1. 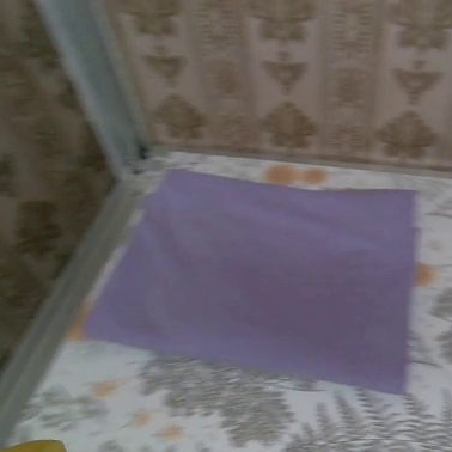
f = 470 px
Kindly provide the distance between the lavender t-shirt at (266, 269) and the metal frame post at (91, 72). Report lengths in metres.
0.316
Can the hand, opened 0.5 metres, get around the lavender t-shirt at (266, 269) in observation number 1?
yep
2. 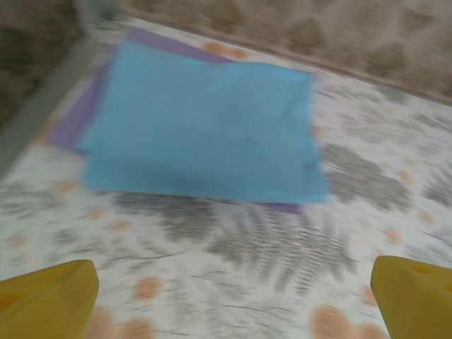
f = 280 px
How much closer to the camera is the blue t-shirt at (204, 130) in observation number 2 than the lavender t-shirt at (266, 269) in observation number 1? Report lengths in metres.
0.143
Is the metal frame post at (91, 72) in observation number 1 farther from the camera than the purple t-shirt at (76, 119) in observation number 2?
yep
